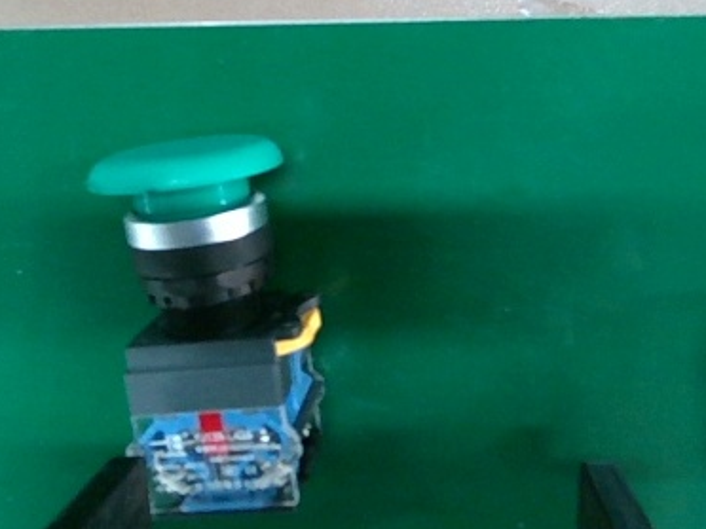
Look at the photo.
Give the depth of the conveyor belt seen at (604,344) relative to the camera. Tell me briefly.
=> The conveyor belt seen at (604,344) is at a depth of 0.162 m.
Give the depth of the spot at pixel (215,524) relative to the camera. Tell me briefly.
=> The spot at pixel (215,524) is at a depth of 0.186 m.
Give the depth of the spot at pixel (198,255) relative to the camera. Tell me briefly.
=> The spot at pixel (198,255) is at a depth of 0.151 m.
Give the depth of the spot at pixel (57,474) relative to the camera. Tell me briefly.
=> The spot at pixel (57,474) is at a depth of 0.191 m.
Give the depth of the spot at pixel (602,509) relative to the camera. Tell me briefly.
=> The spot at pixel (602,509) is at a depth of 0.129 m.
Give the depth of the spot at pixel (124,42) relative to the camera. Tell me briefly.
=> The spot at pixel (124,42) is at a depth of 0.167 m.
